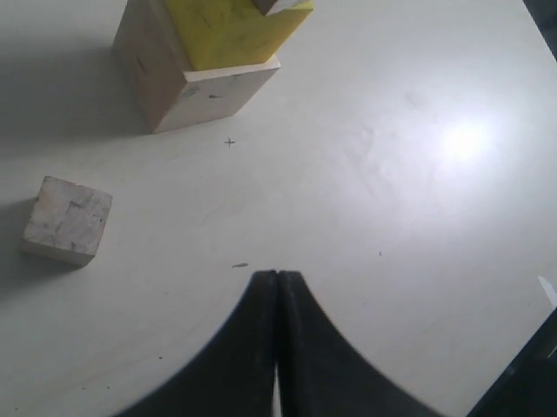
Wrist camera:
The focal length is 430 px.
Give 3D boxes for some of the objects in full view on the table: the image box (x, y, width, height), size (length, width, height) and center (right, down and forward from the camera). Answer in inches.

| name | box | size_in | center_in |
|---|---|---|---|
| small wooden cube | [20, 176, 92, 90] | [1.6, 1.5, 1.6] | [-5.1, 0.4, 10.3] |

